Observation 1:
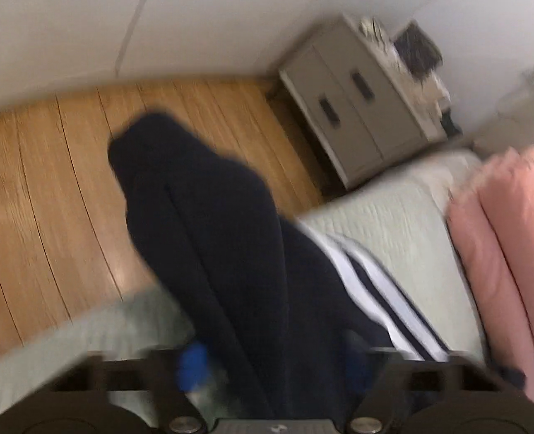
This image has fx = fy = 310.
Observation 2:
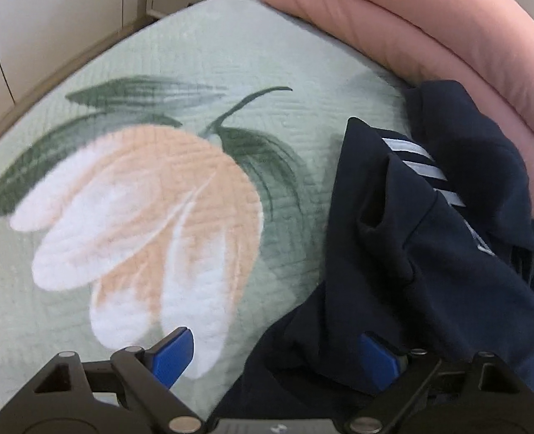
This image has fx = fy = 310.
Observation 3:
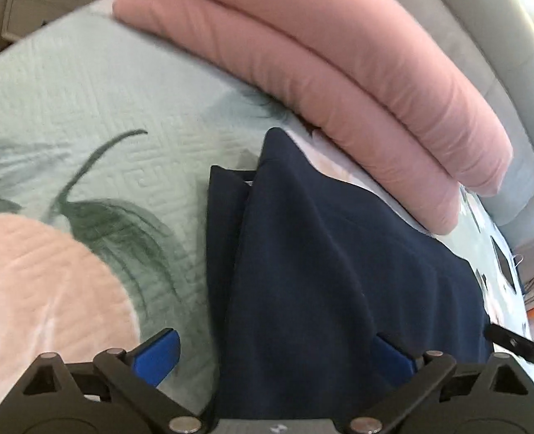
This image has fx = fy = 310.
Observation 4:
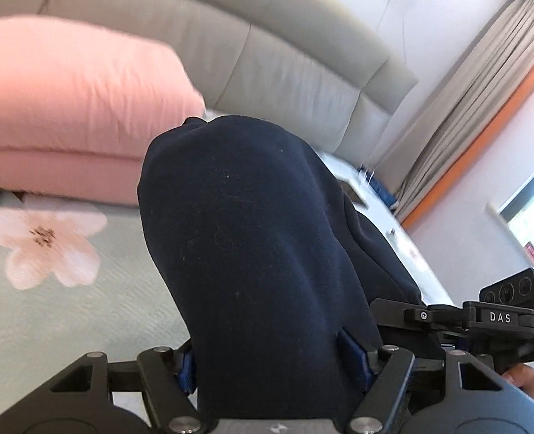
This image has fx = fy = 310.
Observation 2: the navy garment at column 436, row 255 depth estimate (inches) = 7.9
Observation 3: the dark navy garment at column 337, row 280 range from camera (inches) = 7.7
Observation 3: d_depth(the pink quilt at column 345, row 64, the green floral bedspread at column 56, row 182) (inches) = 6.0
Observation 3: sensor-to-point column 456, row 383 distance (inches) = 2.8
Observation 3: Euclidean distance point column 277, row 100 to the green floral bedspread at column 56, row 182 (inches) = 11.1
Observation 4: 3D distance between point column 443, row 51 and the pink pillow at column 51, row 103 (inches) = 75.8
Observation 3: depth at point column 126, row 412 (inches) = 2.2
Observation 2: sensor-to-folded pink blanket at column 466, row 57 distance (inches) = 11.0
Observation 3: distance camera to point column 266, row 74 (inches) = 12.7
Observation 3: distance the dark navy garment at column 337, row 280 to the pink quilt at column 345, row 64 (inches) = 9.6
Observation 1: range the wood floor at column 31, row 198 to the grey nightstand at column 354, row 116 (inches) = 36.6
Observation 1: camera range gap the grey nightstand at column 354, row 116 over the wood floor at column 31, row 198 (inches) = 13.3
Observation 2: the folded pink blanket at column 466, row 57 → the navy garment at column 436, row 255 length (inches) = 10.3
